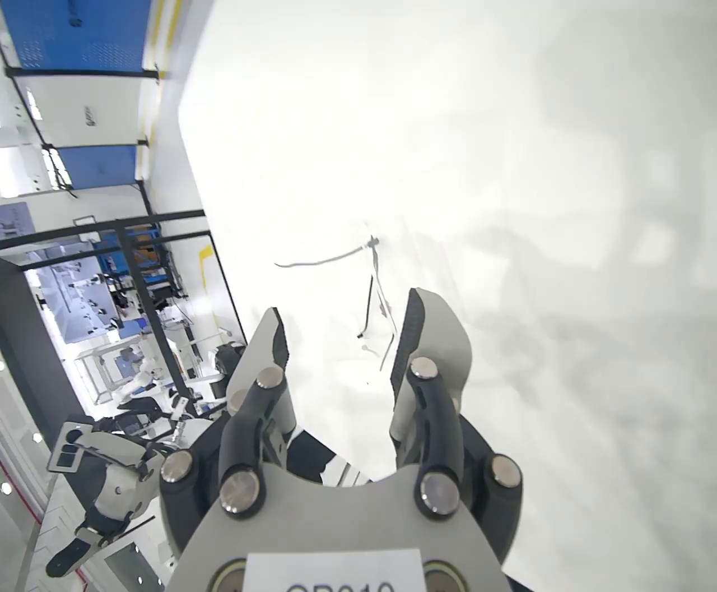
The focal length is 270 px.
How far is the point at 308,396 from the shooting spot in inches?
16.45

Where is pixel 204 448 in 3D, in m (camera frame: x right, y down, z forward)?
(-0.040, 0.046, 0.073)

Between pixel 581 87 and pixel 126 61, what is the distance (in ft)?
9.21

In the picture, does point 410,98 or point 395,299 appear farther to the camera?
point 395,299

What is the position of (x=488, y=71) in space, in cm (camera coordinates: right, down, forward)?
(6.9, -10.4, 12.6)

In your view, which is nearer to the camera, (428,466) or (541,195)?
(428,466)

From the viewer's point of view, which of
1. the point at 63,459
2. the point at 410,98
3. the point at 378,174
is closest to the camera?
the point at 410,98

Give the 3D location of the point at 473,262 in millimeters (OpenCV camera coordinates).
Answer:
(75, -12, 162)

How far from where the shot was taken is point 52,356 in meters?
0.69

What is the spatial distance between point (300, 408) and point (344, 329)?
25.4cm

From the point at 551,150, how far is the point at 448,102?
0.06 meters

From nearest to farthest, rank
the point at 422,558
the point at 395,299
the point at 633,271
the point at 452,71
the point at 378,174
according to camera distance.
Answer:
the point at 422,558
the point at 633,271
the point at 452,71
the point at 378,174
the point at 395,299

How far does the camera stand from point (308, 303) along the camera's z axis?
1.075ft

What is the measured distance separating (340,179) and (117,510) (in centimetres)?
41.0

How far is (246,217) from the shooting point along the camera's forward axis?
39.2 centimetres

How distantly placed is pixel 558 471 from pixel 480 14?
0.839 ft

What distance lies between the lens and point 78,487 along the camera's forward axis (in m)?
0.56

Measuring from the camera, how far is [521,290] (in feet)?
0.48

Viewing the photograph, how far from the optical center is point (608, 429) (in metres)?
0.13

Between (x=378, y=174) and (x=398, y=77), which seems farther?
(x=378, y=174)

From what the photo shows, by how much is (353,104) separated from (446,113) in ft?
0.26

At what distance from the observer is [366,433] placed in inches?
12.45

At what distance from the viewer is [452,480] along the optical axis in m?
0.06
